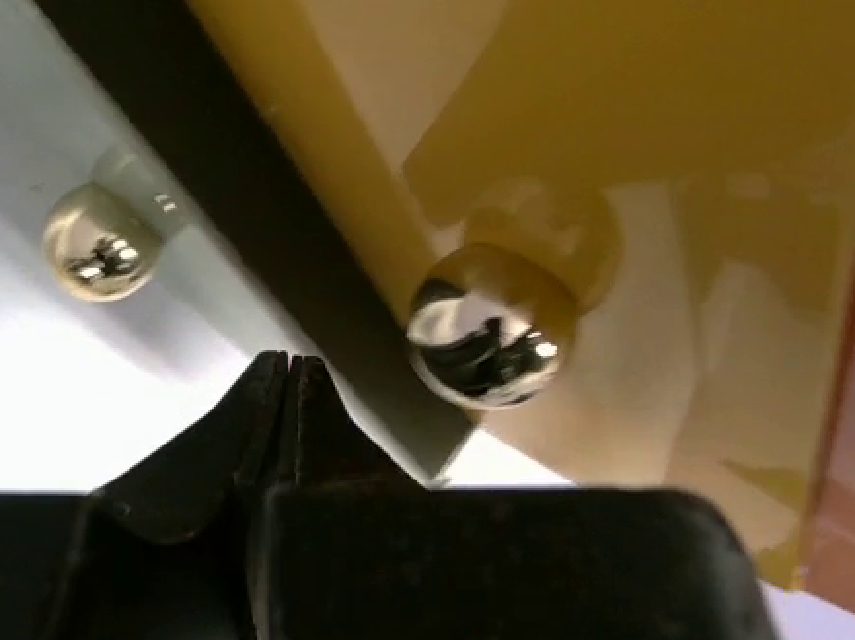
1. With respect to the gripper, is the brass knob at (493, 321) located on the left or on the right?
That's right.
